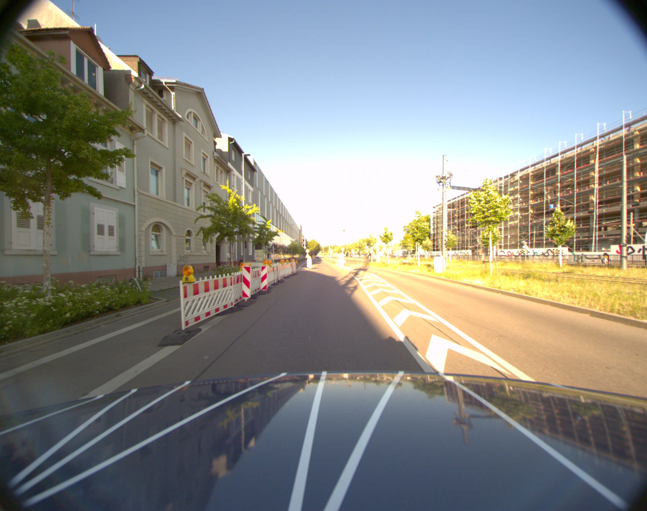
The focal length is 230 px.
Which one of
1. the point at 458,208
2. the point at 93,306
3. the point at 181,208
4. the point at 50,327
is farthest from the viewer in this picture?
the point at 458,208

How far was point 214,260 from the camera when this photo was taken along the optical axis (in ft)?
72.3

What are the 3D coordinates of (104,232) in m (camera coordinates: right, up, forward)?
(-10.33, 1.20, 10.68)

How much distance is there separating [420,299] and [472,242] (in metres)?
70.6

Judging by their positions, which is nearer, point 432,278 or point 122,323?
point 122,323

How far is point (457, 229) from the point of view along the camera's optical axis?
76.0 meters

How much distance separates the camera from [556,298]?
7265mm

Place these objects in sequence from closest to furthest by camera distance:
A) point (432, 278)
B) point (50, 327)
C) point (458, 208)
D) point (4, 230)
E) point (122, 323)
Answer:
point (50, 327)
point (122, 323)
point (4, 230)
point (432, 278)
point (458, 208)

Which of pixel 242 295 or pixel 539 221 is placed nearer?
pixel 242 295

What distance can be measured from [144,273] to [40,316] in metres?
9.88

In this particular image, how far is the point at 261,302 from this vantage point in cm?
839

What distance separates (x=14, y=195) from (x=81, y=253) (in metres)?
6.05

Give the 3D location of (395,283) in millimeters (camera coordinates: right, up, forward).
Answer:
(4037, -1467, 12923)

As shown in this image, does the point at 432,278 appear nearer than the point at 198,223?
Yes

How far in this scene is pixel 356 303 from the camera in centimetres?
788

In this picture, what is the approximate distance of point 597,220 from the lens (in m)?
43.9

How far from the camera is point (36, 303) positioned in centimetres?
499

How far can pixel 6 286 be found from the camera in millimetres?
7320

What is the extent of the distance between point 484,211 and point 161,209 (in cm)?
1989

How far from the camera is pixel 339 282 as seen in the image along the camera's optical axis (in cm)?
1403

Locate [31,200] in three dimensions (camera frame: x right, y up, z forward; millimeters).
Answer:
(-6726, 1322, 5213)

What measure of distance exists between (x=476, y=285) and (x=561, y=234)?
2242 centimetres

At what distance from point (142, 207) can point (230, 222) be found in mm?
4814
